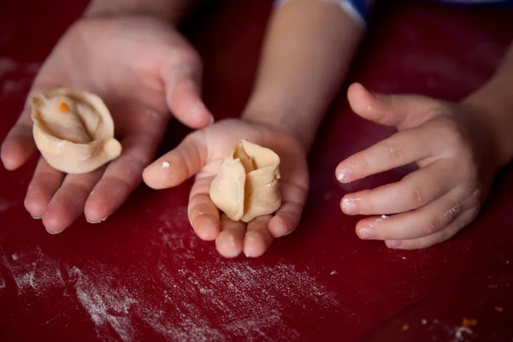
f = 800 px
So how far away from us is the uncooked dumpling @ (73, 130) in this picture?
Around 41.5 cm.
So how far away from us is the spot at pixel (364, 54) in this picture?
Around 52.4 cm.
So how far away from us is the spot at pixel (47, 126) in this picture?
Around 41.4 cm.
